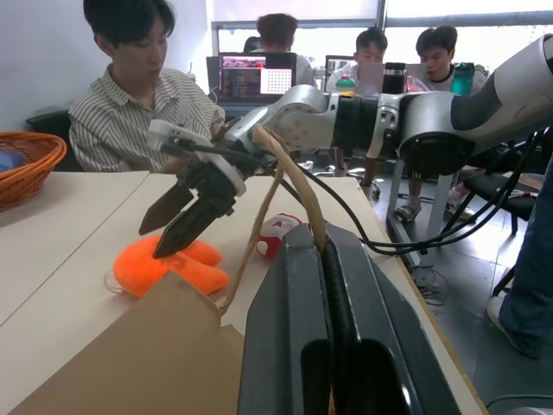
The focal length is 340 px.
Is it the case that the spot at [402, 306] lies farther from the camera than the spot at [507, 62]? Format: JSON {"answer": false}
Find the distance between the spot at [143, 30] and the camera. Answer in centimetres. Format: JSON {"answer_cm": 80.4}
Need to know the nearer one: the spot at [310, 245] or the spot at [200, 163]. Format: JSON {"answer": "spot at [310, 245]"}
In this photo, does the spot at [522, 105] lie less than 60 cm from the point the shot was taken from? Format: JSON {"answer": true}
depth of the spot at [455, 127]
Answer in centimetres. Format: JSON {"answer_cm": 31.9}
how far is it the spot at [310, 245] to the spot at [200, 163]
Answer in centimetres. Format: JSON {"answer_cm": 25.6}
